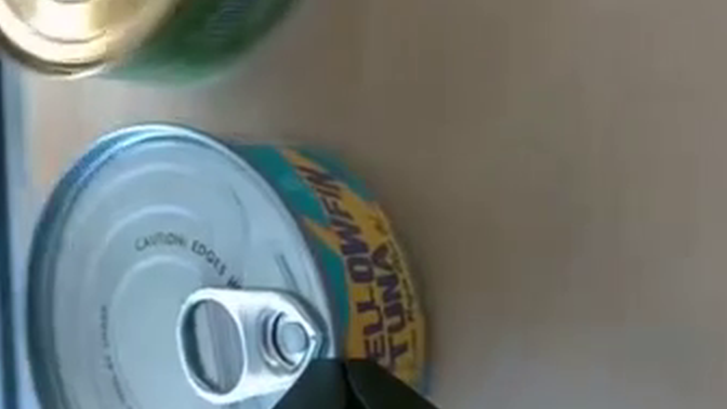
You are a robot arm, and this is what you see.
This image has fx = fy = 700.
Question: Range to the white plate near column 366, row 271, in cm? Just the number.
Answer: no white plate in this image

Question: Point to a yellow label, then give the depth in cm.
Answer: column 364, row 262, 12.4 cm

